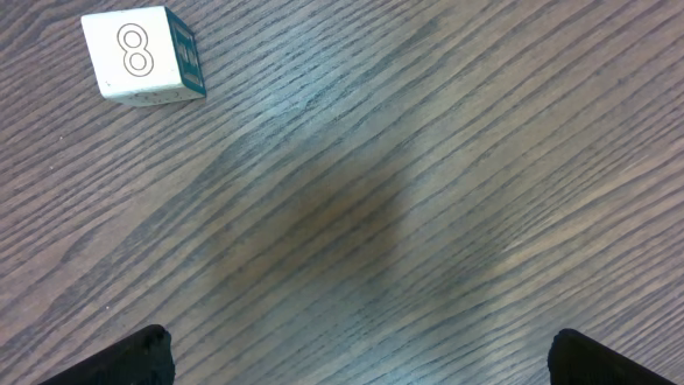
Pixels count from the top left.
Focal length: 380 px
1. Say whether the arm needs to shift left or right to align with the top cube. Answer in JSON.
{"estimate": "left"}
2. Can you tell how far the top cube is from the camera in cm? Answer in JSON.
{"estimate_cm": 14.0}
